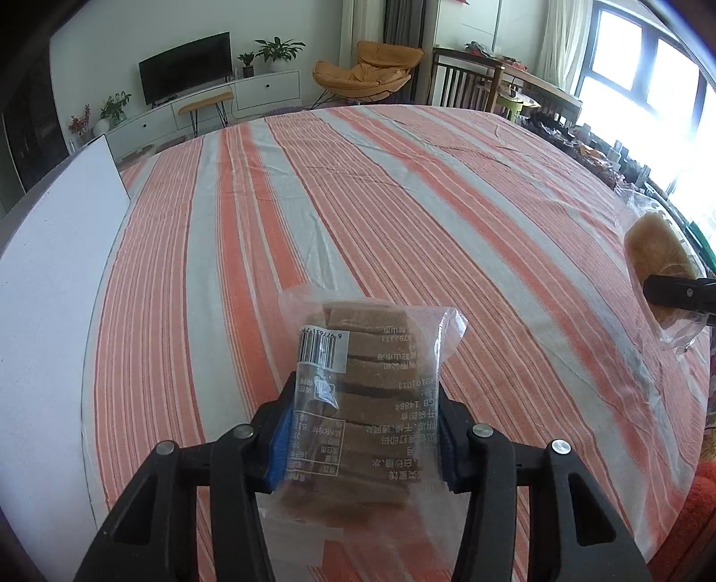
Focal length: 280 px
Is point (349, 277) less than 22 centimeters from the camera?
yep
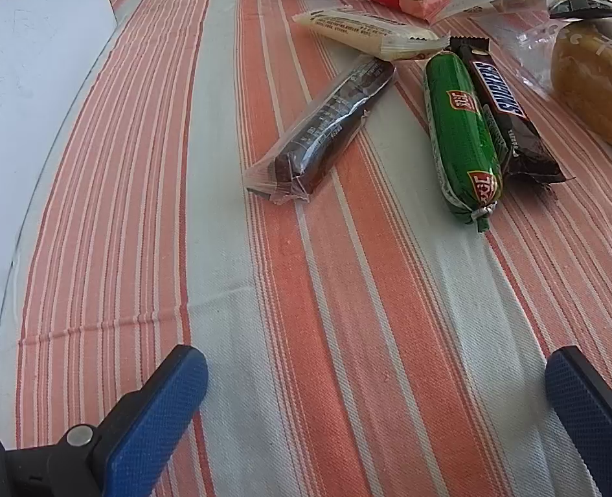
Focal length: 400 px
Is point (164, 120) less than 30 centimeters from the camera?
yep
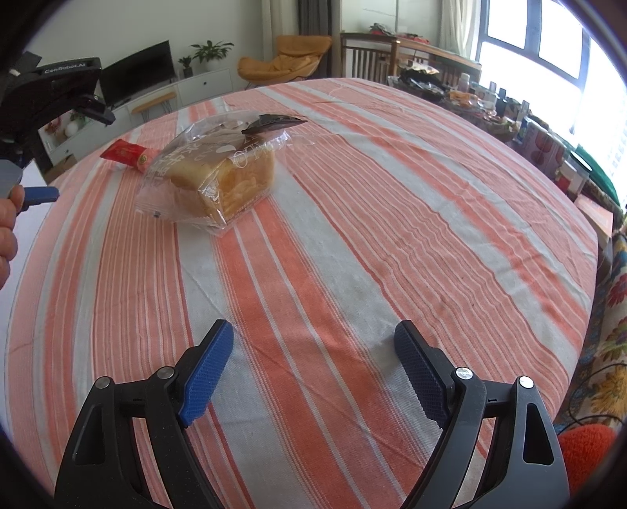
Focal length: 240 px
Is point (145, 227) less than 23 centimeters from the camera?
yep
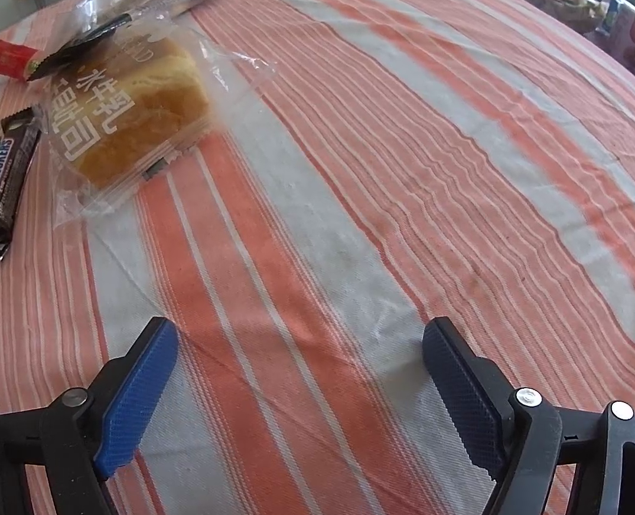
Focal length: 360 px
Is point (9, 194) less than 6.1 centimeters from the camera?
nope
